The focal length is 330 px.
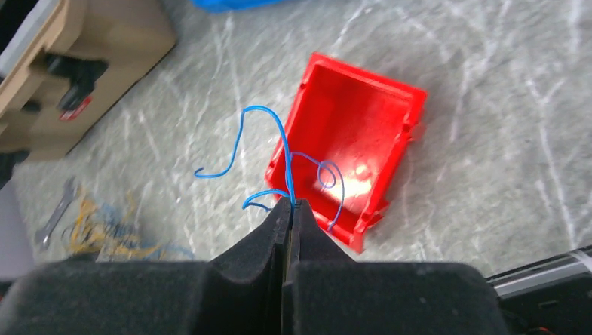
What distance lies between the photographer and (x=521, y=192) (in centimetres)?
30.7

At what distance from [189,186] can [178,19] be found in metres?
0.264

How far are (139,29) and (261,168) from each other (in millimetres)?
254

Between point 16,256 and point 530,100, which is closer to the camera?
point 530,100

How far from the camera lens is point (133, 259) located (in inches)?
23.62

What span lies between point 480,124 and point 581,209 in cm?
11.5

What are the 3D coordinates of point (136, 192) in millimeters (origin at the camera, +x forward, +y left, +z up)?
(590, 285, -43)

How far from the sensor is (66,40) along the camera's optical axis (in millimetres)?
380

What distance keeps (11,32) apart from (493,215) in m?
0.791

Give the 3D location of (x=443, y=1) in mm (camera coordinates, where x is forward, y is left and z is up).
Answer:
(330, -154, 173)

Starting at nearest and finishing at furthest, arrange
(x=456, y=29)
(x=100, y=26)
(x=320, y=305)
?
(x=320, y=305) < (x=456, y=29) < (x=100, y=26)

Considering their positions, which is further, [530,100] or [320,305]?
[530,100]

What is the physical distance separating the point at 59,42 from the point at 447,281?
0.476m

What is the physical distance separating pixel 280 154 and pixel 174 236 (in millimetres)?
302

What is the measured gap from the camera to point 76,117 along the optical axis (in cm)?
57.7

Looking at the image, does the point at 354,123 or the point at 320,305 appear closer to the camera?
the point at 320,305

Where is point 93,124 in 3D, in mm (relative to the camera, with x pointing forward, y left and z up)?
(638, 390, 84)

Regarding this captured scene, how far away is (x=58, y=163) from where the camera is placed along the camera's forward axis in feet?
2.340

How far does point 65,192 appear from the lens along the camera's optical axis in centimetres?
69.9

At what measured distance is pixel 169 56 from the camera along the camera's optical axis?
20.92 inches

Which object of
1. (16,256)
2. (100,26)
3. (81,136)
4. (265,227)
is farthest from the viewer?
(16,256)

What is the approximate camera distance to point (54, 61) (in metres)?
0.408

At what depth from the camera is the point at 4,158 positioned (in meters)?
0.535
